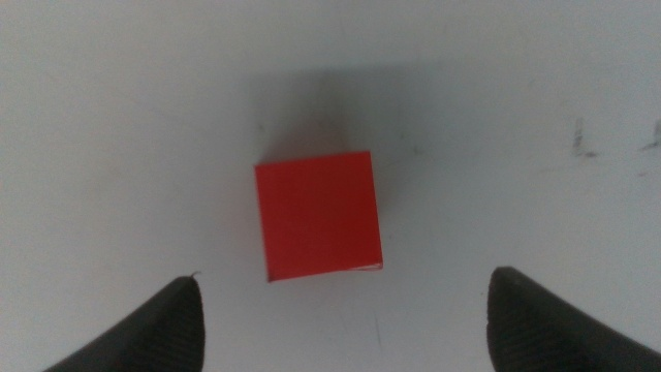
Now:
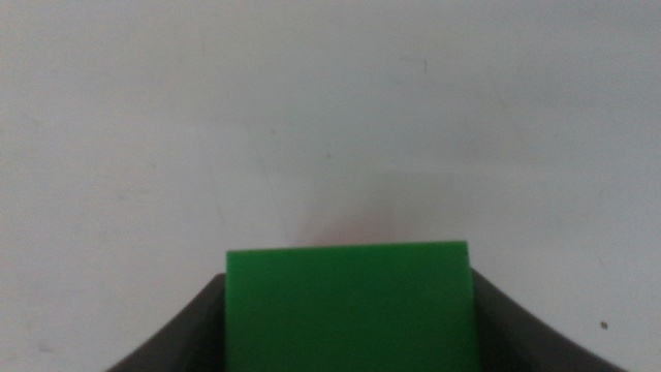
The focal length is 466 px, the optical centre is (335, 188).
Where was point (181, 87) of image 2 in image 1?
out of view
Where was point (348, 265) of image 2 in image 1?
moved
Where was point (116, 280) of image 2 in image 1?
[461, 88]
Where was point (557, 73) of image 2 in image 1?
out of view
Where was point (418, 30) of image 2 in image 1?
out of view
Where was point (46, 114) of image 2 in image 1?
out of view
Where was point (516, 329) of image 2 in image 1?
on the gripper
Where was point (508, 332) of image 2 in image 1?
on the gripper
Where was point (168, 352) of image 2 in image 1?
on the gripper
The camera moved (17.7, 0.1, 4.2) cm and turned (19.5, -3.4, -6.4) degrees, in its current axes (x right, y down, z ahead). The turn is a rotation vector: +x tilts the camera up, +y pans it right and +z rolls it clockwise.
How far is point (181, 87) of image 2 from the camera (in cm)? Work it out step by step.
Same point in image 1: out of view, so can't triangulate
Estimated depth ≈ 22.6 cm
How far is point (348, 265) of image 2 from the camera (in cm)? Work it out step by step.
Same point in image 1: it moved, so can't triangulate
Estimated depth ≈ 10.0 cm
